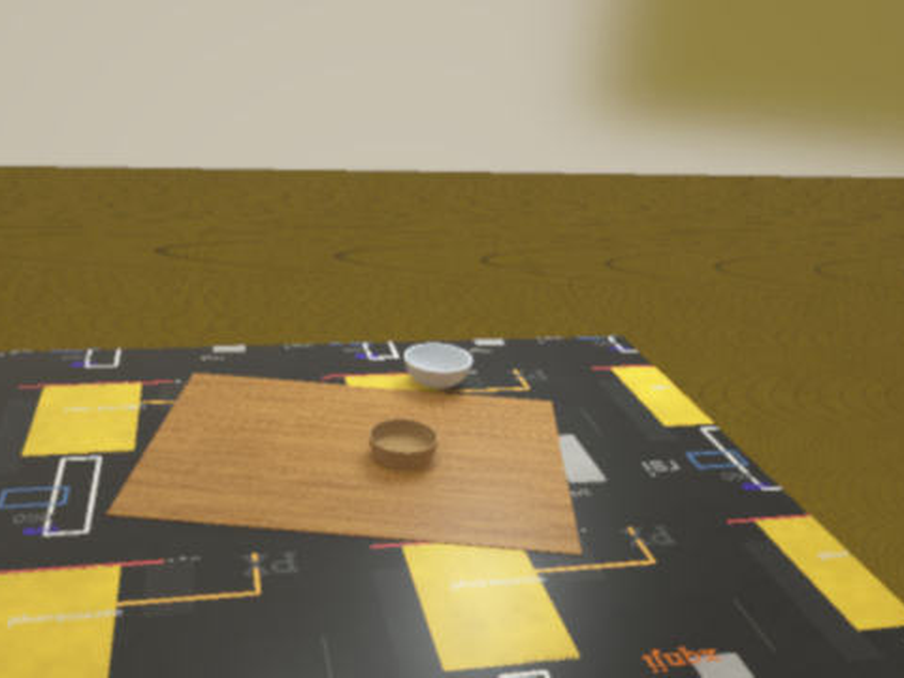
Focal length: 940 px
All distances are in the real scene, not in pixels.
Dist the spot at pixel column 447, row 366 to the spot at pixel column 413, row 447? about 232 millimetres
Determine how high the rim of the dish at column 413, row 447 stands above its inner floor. about 21 millimetres
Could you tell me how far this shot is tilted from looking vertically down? about 67°
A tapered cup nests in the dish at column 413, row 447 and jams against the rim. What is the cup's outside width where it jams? about 79 millimetres
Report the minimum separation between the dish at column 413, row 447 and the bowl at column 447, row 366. about 123 millimetres
